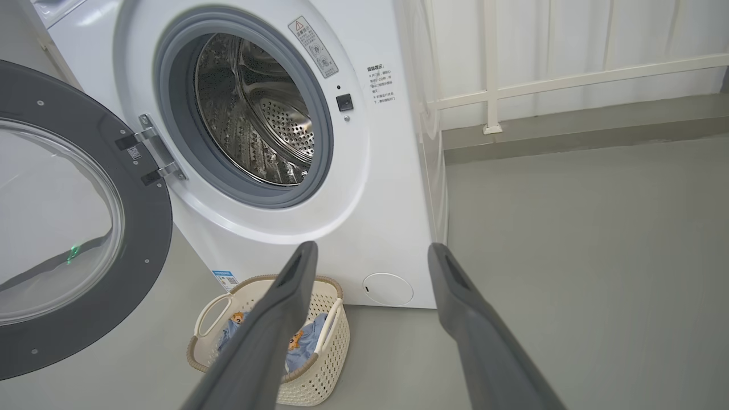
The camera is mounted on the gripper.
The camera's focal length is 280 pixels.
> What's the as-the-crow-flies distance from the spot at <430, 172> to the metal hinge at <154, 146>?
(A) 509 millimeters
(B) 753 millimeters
(A)
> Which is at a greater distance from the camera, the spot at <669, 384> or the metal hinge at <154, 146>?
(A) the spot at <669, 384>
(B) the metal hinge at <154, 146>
(B)
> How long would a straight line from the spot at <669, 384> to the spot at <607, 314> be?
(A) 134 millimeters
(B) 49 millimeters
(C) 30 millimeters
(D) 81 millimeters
(A)
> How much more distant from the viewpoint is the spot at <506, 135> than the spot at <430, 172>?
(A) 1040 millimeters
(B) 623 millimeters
(B)
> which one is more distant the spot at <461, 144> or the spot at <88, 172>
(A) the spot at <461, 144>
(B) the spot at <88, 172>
(A)
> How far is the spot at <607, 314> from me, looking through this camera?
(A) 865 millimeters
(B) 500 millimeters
(B)
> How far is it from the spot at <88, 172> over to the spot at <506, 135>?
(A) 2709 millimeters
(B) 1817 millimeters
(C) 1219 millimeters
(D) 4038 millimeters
(C)
